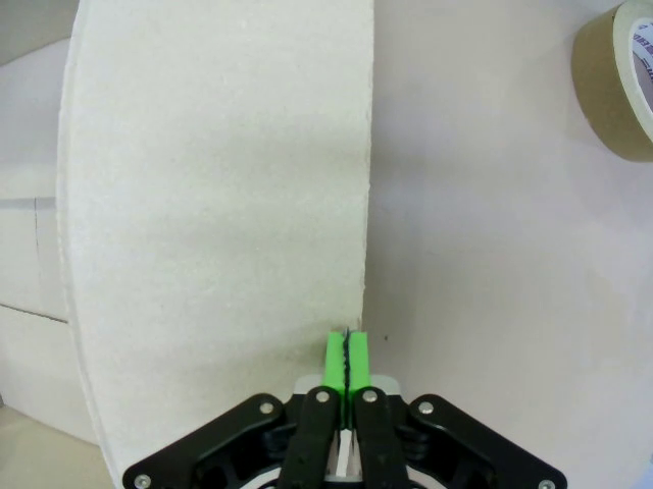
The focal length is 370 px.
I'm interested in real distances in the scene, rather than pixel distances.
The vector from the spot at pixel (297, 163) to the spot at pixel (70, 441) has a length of 32.9 cm.
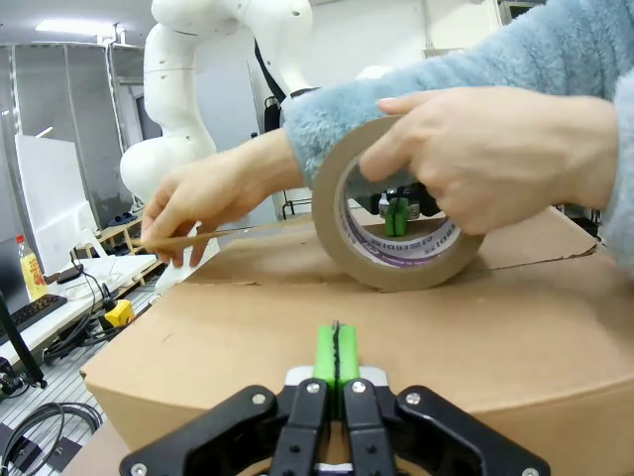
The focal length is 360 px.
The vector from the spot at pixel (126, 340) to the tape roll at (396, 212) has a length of 24.3 cm.
